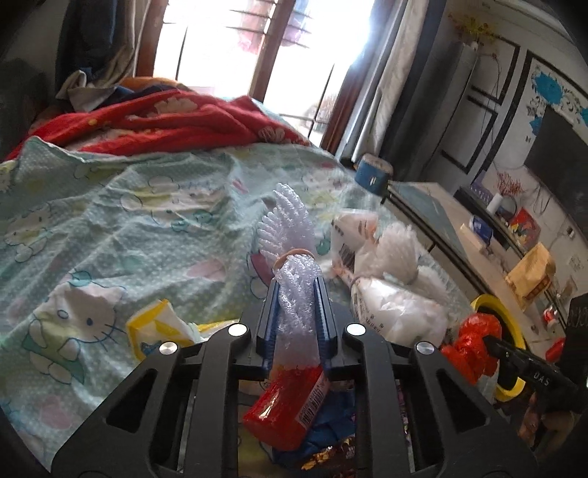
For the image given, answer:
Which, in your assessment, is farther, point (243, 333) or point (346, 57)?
point (346, 57)

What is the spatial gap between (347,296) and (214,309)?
130mm

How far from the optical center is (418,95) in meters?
1.633

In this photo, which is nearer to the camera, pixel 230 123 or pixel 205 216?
pixel 205 216

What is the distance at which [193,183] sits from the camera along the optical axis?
0.282 metres

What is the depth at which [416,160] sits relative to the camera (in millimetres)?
1978

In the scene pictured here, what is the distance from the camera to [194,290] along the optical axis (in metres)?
0.168

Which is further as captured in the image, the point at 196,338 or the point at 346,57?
the point at 346,57

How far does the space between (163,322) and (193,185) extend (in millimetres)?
211

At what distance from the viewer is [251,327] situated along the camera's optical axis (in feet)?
0.269

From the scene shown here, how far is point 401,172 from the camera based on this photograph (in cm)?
213.0

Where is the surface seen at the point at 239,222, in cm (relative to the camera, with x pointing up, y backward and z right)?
(1.3, -23.1, -5.7)

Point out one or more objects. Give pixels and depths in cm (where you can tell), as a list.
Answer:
- yellow tissue pack (158,327): 11.2 cm
- cartoon-cat sheet (110,220): 18.8 cm
- pale lavender foam net (287,228)
- red snack wrapper (287,404): 9.6 cm
- red blanket (165,121): 33.1 cm

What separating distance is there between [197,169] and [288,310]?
0.275 meters

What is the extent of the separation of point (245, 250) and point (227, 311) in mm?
59

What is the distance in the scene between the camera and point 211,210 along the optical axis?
0.253m

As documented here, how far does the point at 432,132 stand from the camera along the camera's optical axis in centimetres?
175.7

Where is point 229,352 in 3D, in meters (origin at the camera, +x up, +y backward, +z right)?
(-0.038, -0.065, -0.021)
